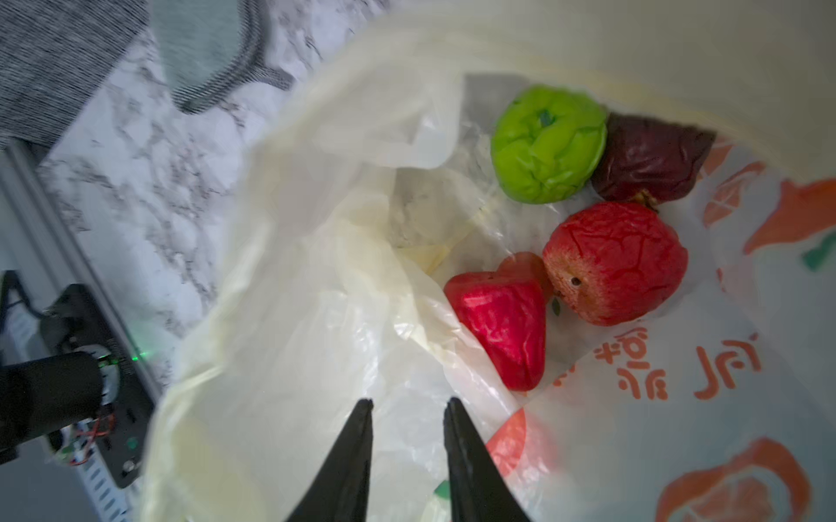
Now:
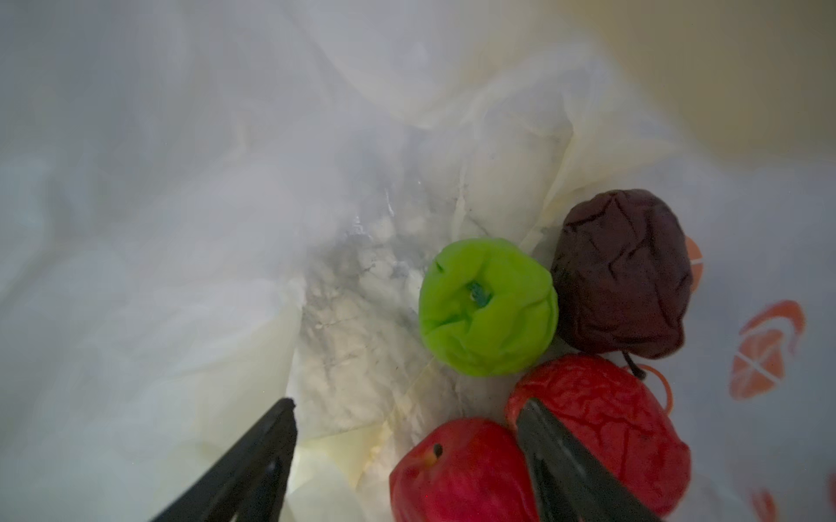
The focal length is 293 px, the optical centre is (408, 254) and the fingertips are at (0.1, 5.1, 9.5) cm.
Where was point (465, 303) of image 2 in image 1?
[532, 127]
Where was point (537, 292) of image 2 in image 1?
[591, 122]
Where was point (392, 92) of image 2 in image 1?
out of view
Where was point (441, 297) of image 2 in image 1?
[516, 119]
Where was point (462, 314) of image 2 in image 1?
[529, 135]
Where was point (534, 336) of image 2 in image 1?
[580, 159]
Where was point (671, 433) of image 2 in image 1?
[674, 239]
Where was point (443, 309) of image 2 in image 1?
[517, 128]
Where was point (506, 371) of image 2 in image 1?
[551, 192]
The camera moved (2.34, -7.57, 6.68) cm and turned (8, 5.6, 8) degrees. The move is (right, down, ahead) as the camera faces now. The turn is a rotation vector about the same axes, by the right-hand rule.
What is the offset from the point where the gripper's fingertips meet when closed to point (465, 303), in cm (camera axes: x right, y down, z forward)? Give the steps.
Same point in image 1: (532, 127)
Lens distortion: small, but non-square pixels can throw off triangulation
Estimated depth ≈ 13.2 cm
Right of the camera = (x - centre x) × depth / focal length = (465 - 408) × 13.2 / 293 = 2.6 cm
Down from the camera = (y - centre y) × depth / focal length = (303 - 254) × 13.2 / 293 = 2.2 cm
Offset = (right, down, depth) - fingertips = (2.6, 2.2, 13.2) - (0.1, 5.1, 9.5) = (2.5, -2.9, 3.7) cm
Between the fingers? no
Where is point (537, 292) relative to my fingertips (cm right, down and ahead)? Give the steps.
Same point in image 1: (591, 122)
Lens distortion: small, but non-square pixels can throw off triangulation
Estimated depth ≈ 12.6 cm
Right of the camera = (x - centre x) × depth / focal length = (537 - 408) × 12.6 / 293 = 5.5 cm
Down from the camera = (y - centre y) × depth / focal length = (292 - 254) × 12.6 / 293 = 1.6 cm
Offset = (right, down, depth) - fingertips = (5.5, 1.6, 12.6) - (0.1, 5.1, 9.5) = (5.4, -3.5, 3.1) cm
Between the fingers? no
